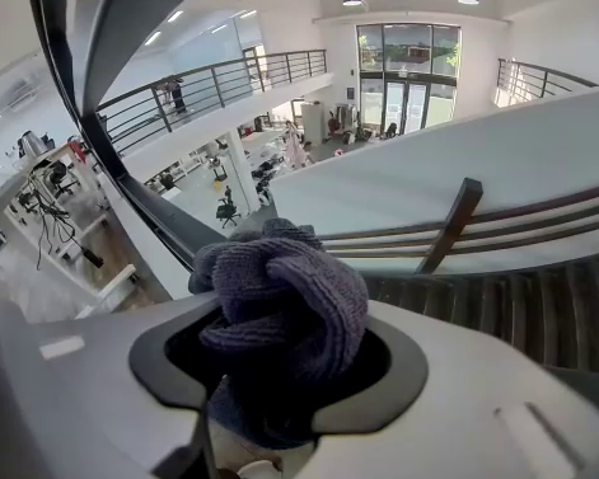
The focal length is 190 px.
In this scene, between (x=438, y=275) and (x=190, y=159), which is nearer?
(x=438, y=275)

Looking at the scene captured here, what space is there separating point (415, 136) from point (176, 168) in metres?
7.796

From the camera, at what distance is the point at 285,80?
12.741 ft

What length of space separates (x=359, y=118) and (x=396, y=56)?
2.439 meters

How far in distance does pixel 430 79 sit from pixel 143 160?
744.7cm

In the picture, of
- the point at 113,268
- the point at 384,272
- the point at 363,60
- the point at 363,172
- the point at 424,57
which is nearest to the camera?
the point at 113,268

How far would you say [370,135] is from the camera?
6248 millimetres

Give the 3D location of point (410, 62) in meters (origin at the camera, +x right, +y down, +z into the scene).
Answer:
(3.502, -4.984, 3.847)

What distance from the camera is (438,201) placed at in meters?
1.322

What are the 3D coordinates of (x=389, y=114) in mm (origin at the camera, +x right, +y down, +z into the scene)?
(3220, -4095, 5439)

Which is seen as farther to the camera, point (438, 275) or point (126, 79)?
point (126, 79)

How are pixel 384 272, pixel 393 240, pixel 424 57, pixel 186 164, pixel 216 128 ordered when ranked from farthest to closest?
pixel 186 164 > pixel 424 57 > pixel 216 128 > pixel 384 272 > pixel 393 240

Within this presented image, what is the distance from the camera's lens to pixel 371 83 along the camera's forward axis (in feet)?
15.979

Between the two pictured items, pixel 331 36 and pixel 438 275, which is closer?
pixel 438 275

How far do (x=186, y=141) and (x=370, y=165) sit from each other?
9.131 ft

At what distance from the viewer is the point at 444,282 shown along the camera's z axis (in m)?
1.663

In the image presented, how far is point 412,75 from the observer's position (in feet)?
13.499

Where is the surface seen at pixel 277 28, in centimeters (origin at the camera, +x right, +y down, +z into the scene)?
(-38.4, -499.5, 289.9)

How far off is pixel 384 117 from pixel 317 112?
8.049ft

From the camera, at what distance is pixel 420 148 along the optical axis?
1.120 meters

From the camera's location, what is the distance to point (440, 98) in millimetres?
4212

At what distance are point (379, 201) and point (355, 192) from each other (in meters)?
0.231

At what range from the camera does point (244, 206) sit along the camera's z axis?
4.948m
